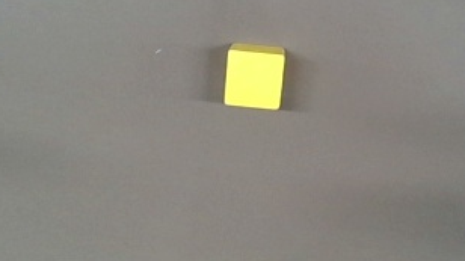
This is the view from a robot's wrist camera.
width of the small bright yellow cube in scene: 0.05 m
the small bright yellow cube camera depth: 0.51 m
